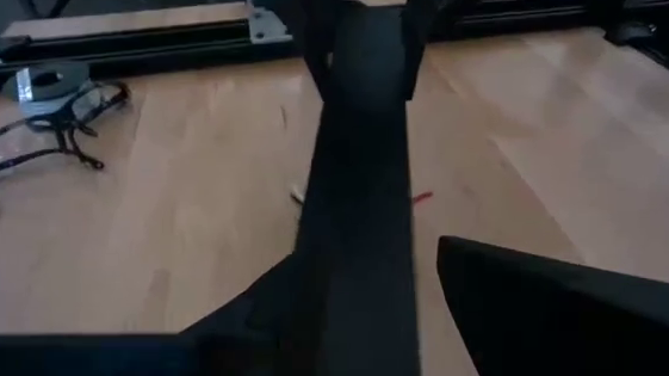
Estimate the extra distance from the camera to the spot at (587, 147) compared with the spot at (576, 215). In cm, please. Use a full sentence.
The distance from the camera to the spot at (587, 147) exceeds that to the spot at (576, 215) by 5.1 centimetres.
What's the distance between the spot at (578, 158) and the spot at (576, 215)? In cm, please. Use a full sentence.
Measured point to point, the spot at (578, 158) and the spot at (576, 215) are 6.8 centimetres apart.
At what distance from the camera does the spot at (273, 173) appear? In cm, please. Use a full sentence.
The spot at (273, 173) is at a depth of 30.4 centimetres.
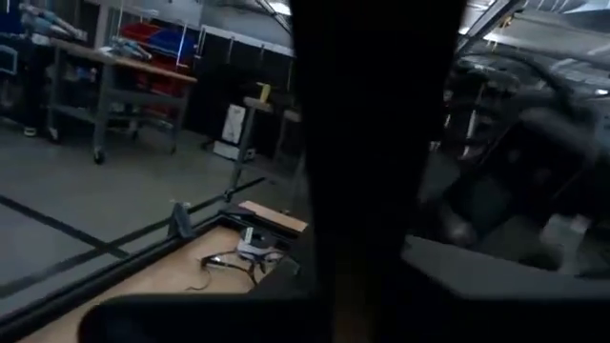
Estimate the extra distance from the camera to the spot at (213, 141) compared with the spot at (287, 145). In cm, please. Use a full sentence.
The distance from the camera to the spot at (213, 141) exceeds that to the spot at (287, 145) by 61.0 centimetres.
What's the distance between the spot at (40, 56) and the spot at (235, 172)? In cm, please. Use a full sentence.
Measured point to point, the spot at (40, 56) and the spot at (235, 172) are 213.7 centimetres apart.
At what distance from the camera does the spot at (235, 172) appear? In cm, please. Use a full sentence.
The spot at (235, 172) is at a depth of 307.2 centimetres.
